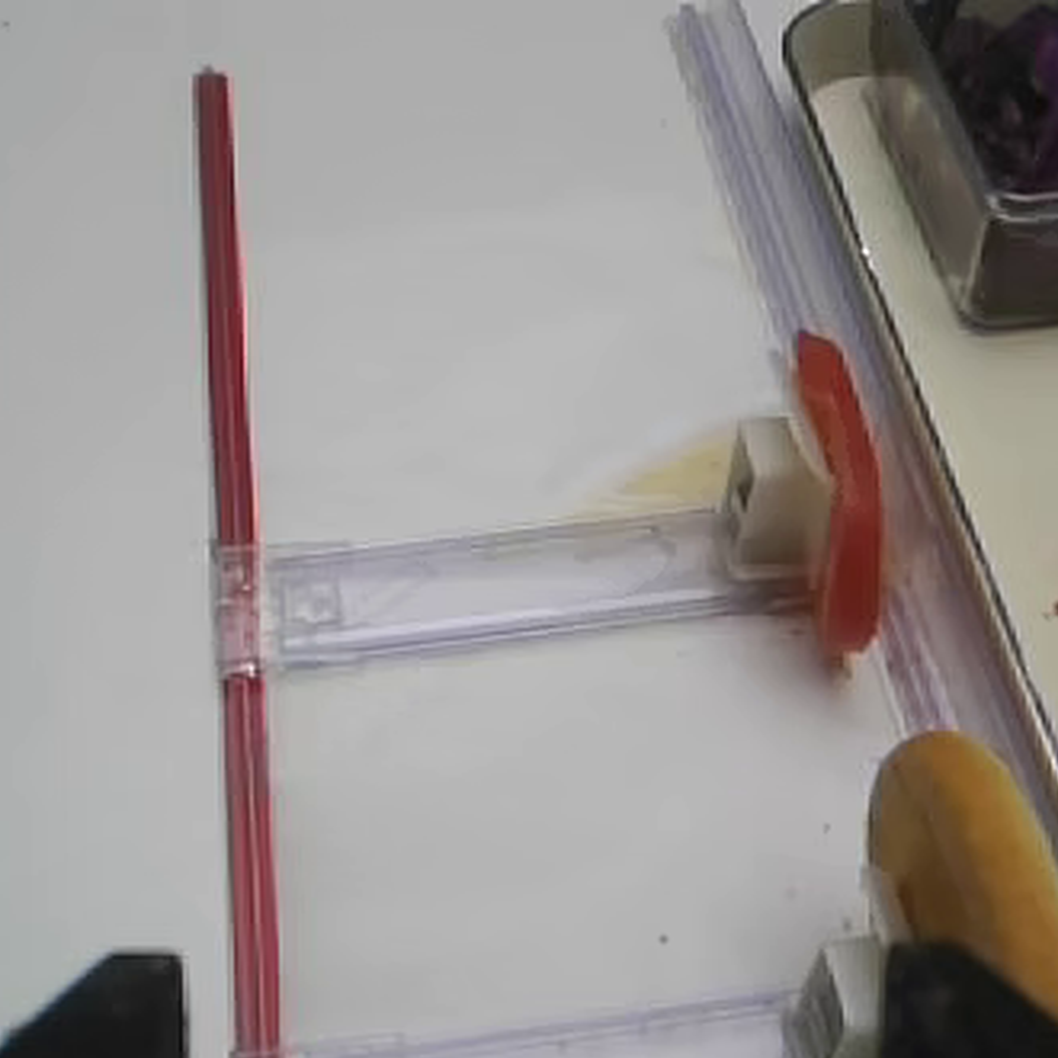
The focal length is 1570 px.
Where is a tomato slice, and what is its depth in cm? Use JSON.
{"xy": [844, 530], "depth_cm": 35.4}
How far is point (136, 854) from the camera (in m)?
0.368
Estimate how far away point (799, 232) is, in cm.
48.3
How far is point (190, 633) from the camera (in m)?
0.403
